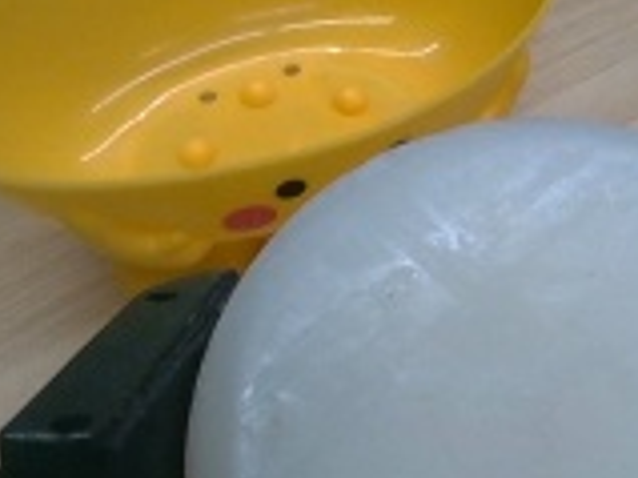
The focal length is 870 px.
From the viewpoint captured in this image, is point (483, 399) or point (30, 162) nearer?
point (483, 399)

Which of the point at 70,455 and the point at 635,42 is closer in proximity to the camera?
the point at 70,455

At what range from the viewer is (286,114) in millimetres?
199

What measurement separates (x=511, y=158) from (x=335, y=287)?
20 millimetres

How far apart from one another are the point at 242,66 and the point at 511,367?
0.490 ft

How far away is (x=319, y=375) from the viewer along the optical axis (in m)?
0.072

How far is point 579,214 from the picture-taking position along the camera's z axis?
7.4 cm

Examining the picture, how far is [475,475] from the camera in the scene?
65mm

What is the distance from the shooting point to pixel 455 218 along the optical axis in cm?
7.6

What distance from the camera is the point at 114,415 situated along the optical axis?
0.232ft

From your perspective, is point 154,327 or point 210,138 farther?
point 210,138

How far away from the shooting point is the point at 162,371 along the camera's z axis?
0.080 metres

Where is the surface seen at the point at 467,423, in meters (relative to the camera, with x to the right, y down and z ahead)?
(0.012, 0.015, 0.067)

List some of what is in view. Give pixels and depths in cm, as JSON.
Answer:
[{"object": "white ball", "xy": [567, 447], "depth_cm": 6.5}]

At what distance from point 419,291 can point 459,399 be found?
0.010 meters

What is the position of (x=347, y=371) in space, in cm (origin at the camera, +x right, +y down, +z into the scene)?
(0.3, 1.1, 7.2)

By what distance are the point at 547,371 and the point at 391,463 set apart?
0.014 metres

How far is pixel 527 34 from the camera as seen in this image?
16.4cm
